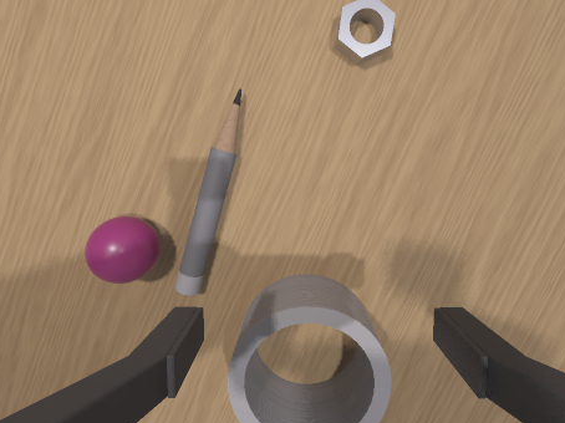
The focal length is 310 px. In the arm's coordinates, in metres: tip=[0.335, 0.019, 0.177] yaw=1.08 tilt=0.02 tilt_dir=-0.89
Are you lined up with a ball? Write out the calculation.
Ball: pixel (122, 249)
Where the gripper would land: (308, 245)
Offset right in the image ~ -0.110 m
Offset up in the image ~ 0.009 m
Image right, in the arm's axes = (cos(yaw), sin(yaw)) = (cos(1.08), sin(1.08)) = (0.471, 0.882)
Image up, in the arm's axes = (-sin(yaw), cos(yaw)) = (-0.882, 0.471)
Move = offset right * image right + offset up * image up = -0.110 * (0.471, 0.882) + 0.009 * (-0.882, 0.471) = (-0.060, -0.093) m
Target = tip + move = (0.335, 0.019) + (-0.060, -0.093) = (0.275, -0.074) m
Length of the move = sqrt((-0.060)**2 + (-0.093)**2) = 0.111 m
Lined up (within 0.02 m)? 0.111 >= 0.02, so no
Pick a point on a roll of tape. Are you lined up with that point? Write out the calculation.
Roll of tape: pixel (311, 406)
Where the gripper would land: (308, 245)
Offset right in the image ~ 0.002 m
Offset up in the image ~ -0.106 m
Image right, in the arm's axes = (cos(yaw), sin(yaw)) = (cos(1.08), sin(1.08)) = (0.471, 0.882)
Image up, in the arm's axes = (-sin(yaw), cos(yaw)) = (-0.882, 0.471)
Move = offset right * image right + offset up * image up = 0.002 * (0.471, 0.882) + (-0.106) * (-0.882, 0.471) = (0.094, -0.048) m
Target = tip + move = (0.335, 0.019) + (0.094, -0.048) = (0.429, -0.029) m
Length of the move = sqrt(0.094**2 + (-0.048)**2) = 0.106 m
Lined up (within 0.02 m)? 0.106 >= 0.02, so no
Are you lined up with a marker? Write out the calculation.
Marker: pixel (209, 204)
Where the gripper would land: (308, 245)
Offset right in the image ~ -0.065 m
Offset up in the image ~ 0.032 m
Image right, in the arm's axes = (cos(yaw), sin(yaw)) = (cos(1.08), sin(1.08)) = (0.471, 0.882)
Image up, in the arm's axes = (-sin(yaw), cos(yaw)) = (-0.882, 0.471)
Move = offset right * image right + offset up * image up = -0.065 * (0.471, 0.882) + 0.032 * (-0.882, 0.471) = (-0.059, -0.042) m
Target = tip + move = (0.335, 0.019) + (-0.059, -0.042) = (0.276, -0.023) m
Length of the move = sqrt((-0.059)**2 + (-0.042)**2) = 0.072 m
Lined up (within 0.02 m)? 0.072 >= 0.02, so no
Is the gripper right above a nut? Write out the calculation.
Nut: pixel (372, 16)
Where the gripper would land: (308, 245)
Offset right in the image ~ 0.039 m
Offset up in the image ~ 0.150 m
Image right, in the arm's axes = (cos(yaw), sin(yaw)) = (cos(1.08), sin(1.08)) = (0.471, 0.882)
Image up, in the arm's axes = (-sin(yaw), cos(yaw)) = (-0.882, 0.471)
Move = offset right * image right + offset up * image up = 0.039 * (0.471, 0.882) + 0.150 * (-0.882, 0.471) = (-0.114, 0.105) m
Target = tip + move = (0.335, 0.019) + (-0.114, 0.105) = (0.221, 0.124) m
Length of the move = sqrt((-0.114)**2 + 0.105**2) = 0.155 m
Lined up (within 0.02 m)? 0.155 >= 0.02, so no
